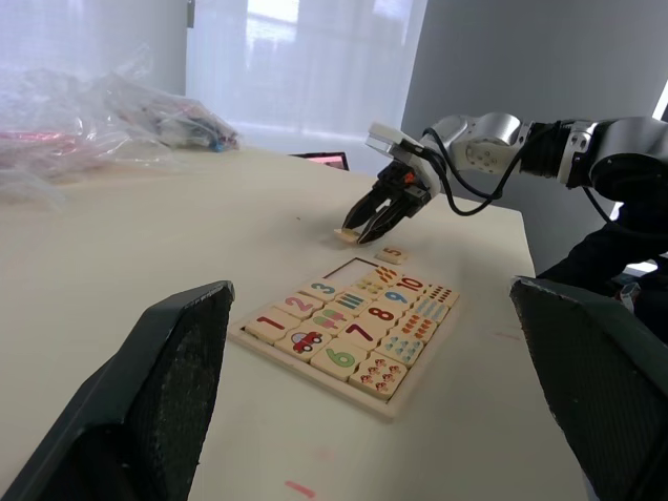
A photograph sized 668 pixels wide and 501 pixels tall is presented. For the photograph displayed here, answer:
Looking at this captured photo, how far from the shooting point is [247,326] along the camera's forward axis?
0.288 m

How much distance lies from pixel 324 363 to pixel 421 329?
97 mm

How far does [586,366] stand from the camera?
0.239 feet

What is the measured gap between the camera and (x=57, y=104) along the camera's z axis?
0.524 m

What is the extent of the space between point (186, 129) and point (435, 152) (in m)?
0.518

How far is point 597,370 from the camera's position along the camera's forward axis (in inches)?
2.76

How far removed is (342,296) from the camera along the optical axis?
353 mm

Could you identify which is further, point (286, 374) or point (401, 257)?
point (401, 257)

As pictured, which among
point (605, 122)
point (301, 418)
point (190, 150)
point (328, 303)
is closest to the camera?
point (301, 418)

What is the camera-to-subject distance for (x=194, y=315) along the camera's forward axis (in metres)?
0.078

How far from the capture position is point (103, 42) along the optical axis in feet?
2.781

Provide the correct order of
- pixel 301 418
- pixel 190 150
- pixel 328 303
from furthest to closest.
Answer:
1. pixel 190 150
2. pixel 328 303
3. pixel 301 418

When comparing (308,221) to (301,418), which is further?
(308,221)

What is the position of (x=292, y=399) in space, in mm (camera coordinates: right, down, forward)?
(-24, 86, 237)

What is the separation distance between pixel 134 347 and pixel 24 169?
1.636 feet

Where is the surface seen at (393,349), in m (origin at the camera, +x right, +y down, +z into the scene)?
(0.042, 0.070, 0.293)

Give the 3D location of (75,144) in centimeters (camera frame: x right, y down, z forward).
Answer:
(-31.6, -12.9, 49.8)

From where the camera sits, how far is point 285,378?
0.251 metres

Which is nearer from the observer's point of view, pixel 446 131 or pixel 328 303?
pixel 328 303

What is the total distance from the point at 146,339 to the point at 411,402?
0.214 meters

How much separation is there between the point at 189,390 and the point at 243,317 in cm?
23.2

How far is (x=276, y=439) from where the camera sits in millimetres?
209

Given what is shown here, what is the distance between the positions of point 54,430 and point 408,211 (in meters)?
0.441
